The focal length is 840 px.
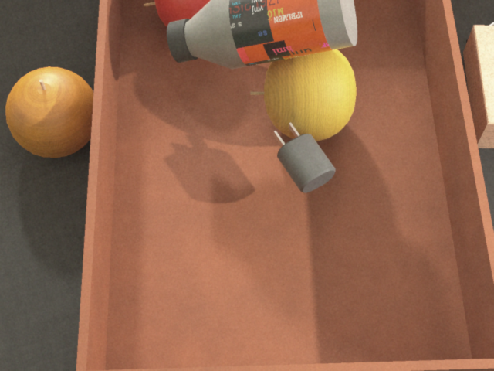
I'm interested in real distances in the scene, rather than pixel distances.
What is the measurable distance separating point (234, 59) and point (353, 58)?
14.0 centimetres

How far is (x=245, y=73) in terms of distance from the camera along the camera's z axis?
677mm

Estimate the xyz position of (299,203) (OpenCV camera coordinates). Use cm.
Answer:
(3.9, 1.3, 62.3)

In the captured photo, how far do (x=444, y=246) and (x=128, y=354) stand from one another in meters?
0.238

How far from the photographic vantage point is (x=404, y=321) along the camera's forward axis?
0.581 metres

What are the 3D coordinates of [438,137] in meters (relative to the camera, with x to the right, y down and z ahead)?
(0.147, -0.036, 0.643)

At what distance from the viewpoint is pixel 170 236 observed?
0.609m

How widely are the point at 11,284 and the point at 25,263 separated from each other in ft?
0.056

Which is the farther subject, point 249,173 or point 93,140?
point 249,173

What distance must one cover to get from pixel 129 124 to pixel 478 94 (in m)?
0.271

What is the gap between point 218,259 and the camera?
60.1 cm

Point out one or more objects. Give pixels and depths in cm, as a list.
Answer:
- bottle (262,31): 56.6 cm

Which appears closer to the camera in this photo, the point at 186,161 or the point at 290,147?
the point at 290,147

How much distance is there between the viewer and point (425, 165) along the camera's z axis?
63.9cm

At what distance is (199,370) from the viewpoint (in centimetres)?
49.1

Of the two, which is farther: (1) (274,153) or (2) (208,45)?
(1) (274,153)

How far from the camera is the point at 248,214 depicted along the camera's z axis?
618 millimetres

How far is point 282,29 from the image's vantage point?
0.562 meters
